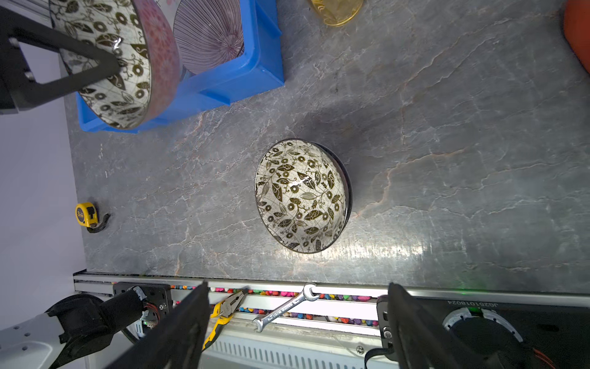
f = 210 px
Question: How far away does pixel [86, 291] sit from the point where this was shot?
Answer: Pixel [86, 291] sits about 569 mm away.

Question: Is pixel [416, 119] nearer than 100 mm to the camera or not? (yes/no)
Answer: no

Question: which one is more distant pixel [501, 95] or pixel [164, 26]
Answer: Pixel [501, 95] is farther.

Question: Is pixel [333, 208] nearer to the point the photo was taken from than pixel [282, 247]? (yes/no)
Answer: yes

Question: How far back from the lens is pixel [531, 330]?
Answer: Depth: 204 mm.

